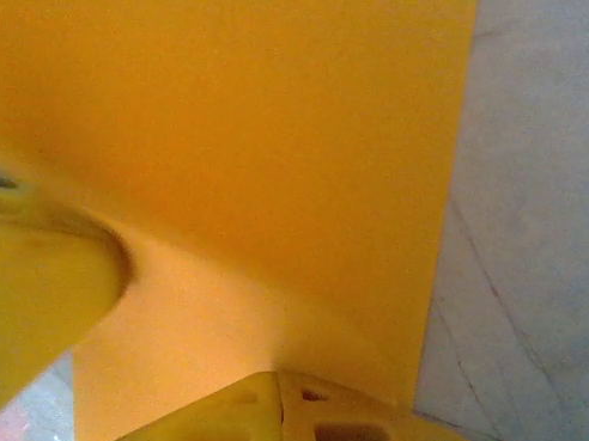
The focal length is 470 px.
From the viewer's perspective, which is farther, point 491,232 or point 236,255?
point 236,255

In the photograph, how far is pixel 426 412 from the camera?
0.211 feet

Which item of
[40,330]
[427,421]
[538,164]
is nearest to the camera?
[538,164]

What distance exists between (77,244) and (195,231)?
0.030 meters

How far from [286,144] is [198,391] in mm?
64

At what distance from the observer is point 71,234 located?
92 millimetres

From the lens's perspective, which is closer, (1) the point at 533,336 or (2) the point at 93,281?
(1) the point at 533,336

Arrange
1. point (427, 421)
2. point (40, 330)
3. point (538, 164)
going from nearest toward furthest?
point (538, 164) → point (427, 421) → point (40, 330)

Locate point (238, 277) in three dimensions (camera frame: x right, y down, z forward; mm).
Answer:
(-9, 9, 76)

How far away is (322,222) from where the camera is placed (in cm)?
6.3

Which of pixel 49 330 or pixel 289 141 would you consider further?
pixel 49 330

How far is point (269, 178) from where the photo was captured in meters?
0.065

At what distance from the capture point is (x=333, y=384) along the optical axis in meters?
0.082

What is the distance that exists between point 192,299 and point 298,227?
3.2 cm

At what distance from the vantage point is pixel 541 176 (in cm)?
4.2

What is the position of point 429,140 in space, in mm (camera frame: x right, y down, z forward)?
(15, -9, 54)

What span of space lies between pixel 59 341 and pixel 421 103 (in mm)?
83

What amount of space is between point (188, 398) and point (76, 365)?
5.1cm

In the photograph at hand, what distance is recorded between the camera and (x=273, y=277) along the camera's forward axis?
72mm

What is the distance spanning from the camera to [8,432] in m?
0.226

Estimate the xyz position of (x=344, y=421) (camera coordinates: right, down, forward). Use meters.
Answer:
(0.007, 0.030, 0.071)

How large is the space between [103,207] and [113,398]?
64 mm

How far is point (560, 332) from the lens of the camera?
1.88 inches
